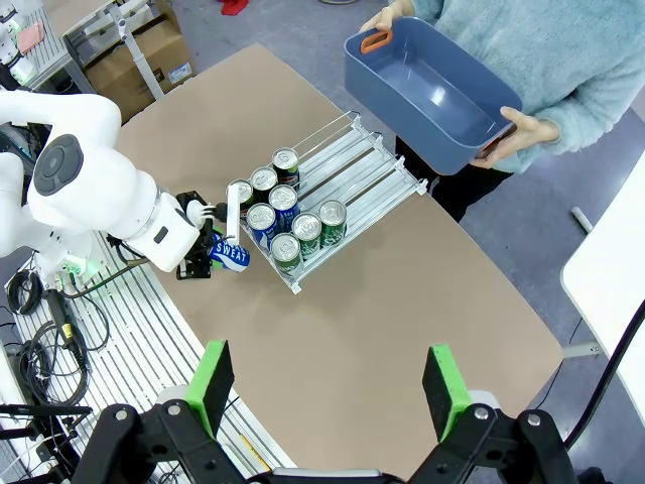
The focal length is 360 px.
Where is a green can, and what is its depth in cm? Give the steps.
Pixel: (285, 246)
Endpoints: (273, 257), (299, 252)
Size in the image = sqrt((299 - 273)**2 + (257 - 252)**2) = 26 px
Real size ~ 4.6 cm
Distance = focal length * real size / size in the image = 360 * 4.6 / 26 = 63.7 cm
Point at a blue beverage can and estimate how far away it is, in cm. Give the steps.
Pixel: (260, 216)
Endpoints: (251, 229), (277, 225)
Size in the image = sqrt((277 - 251)**2 + (229 - 225)**2) = 26 px
Real size ~ 4.6 cm
Distance = focal length * real size / size in the image = 360 * 4.6 / 26 = 63.7 cm
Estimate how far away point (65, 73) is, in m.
1.72
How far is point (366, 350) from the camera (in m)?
0.70
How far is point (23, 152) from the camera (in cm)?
149.9
